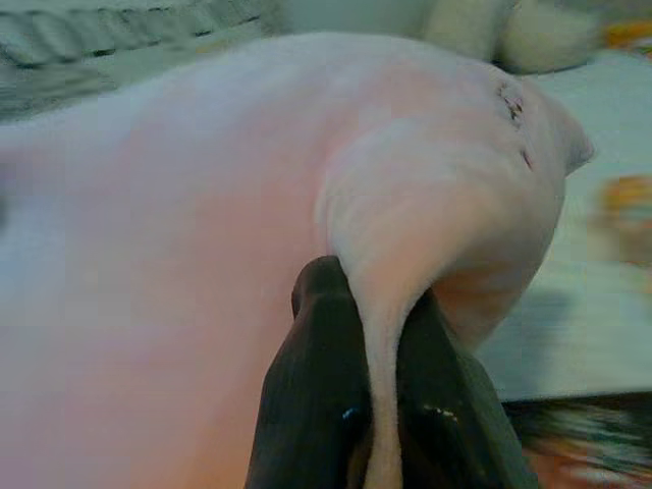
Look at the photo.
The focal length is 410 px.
Prompt: Camera distance of the surface at (x=457, y=256)? A rough figure will do. Don't use digits.
Response: Eight centimetres.

Prompt: closest to cam between the surface at (x=364, y=290) and the surface at (x=634, y=232)?
Response: The surface at (x=364, y=290).

Prompt: Between the surface at (x=457, y=256) and the surface at (x=364, y=290), what's the distance? A rough figure will do. Don't use digits.
Response: Two centimetres.

Prompt: is the surface at (x=366, y=268) nearer to camera compared to the surface at (x=263, y=89)
(Y/N)
Response: Y.

